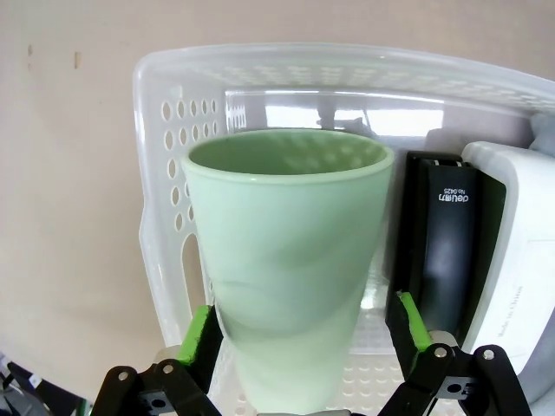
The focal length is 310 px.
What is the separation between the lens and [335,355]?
0.137 metres

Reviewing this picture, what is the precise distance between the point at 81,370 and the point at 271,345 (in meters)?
0.334

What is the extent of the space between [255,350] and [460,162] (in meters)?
0.142

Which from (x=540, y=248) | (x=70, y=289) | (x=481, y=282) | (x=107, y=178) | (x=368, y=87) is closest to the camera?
(x=540, y=248)

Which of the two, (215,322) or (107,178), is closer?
(215,322)

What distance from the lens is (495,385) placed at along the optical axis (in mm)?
72

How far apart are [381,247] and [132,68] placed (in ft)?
0.660

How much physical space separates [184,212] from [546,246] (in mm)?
178

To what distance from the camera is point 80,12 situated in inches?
6.04

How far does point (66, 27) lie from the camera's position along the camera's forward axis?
0.158 metres

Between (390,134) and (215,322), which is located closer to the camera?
(215,322)

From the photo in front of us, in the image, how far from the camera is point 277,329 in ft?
0.387

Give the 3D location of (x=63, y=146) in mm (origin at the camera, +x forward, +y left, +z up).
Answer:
(195, 169, 59)

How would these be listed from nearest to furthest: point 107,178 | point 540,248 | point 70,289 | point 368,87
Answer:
point 540,248
point 368,87
point 107,178
point 70,289

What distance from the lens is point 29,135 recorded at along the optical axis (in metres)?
0.193

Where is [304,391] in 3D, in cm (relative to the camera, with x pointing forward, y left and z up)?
(14.3, -1.1, -8.5)

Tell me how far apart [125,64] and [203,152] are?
0.371ft

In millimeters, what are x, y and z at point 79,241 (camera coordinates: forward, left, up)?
(226, 173, -15)

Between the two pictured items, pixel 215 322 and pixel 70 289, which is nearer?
pixel 215 322

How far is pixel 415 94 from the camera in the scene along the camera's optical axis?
0.522 feet

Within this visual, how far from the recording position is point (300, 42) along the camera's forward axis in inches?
6.16

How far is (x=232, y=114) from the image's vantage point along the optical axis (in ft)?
0.577

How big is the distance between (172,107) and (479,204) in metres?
0.157
